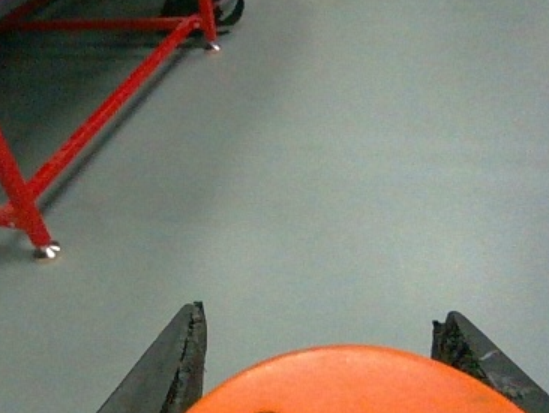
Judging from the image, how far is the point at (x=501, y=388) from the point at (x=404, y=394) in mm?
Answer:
17
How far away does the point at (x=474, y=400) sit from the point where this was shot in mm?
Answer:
67
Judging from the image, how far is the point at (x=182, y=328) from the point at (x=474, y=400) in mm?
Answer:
42
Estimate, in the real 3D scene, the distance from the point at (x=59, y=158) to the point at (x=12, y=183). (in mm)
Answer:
336
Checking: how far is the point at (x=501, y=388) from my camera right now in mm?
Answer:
77
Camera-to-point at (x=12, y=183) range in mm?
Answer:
1529
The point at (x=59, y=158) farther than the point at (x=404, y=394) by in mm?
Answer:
1784
